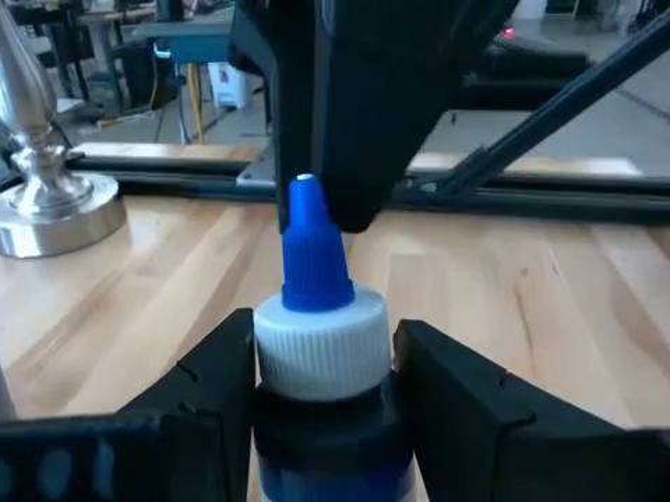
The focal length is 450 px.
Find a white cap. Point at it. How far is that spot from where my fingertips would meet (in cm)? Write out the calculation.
Where the fingertips would meet: pixel (337, 335), depth ≈ 11.0 cm
White cap: pixel (324, 349), depth ≈ 8.3 cm
Ahead = object depth − fingertip depth = 8.3 − 11.0 = -2.7 cm
Right of the fingertips ≈ -0.5 cm
Down from the fingertips ≈ -0.2 cm
Straight-line distance = √(ahead² + right² + down²) = √((-2.7)² + (-0.5)² + (-0.2)²) = 2.8 cm
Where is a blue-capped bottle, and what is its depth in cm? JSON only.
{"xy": [330, 437], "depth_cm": 8.1}
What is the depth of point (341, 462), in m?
0.08
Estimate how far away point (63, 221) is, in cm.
42.0
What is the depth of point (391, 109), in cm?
9.2
